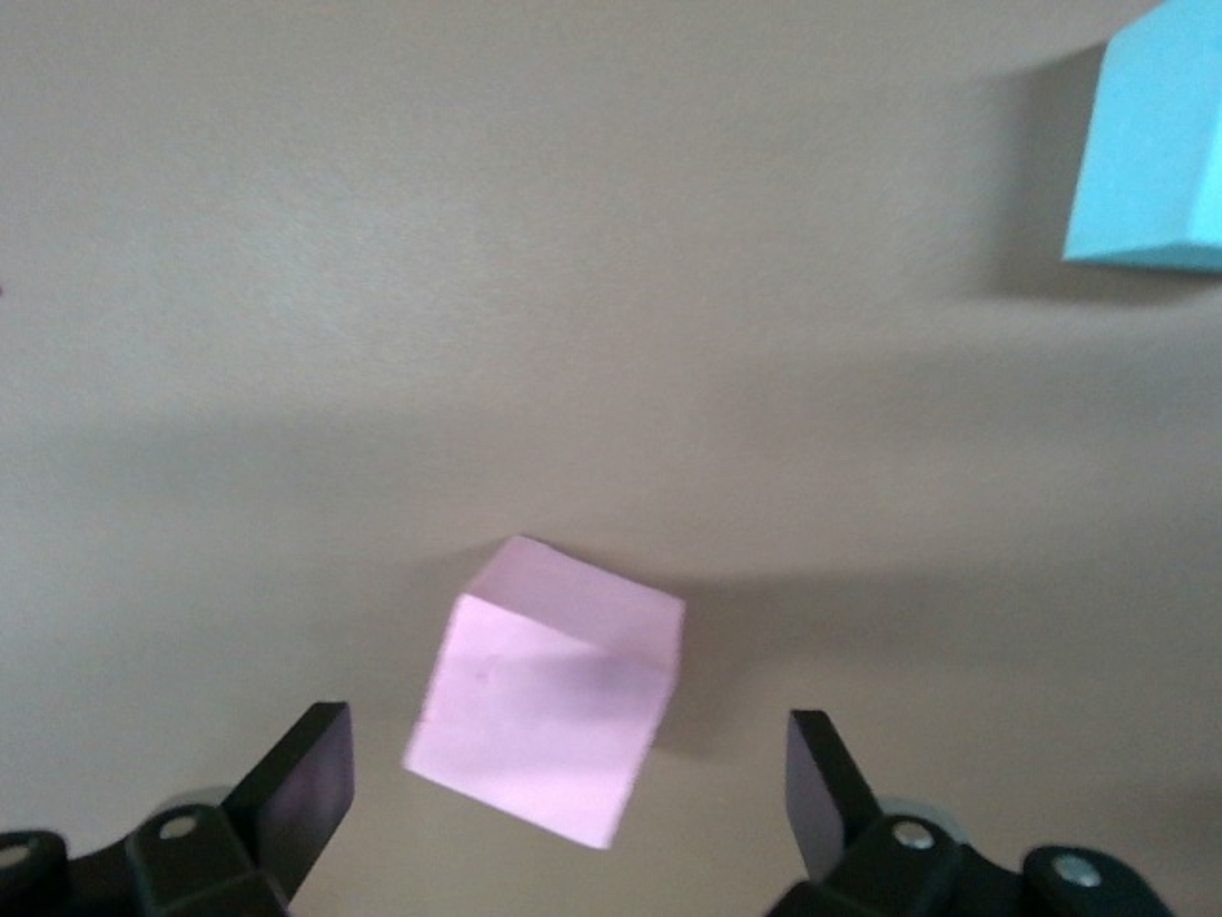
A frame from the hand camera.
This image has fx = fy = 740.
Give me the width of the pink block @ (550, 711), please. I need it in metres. 0.063 m.
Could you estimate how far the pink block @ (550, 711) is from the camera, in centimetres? 20.4 cm.
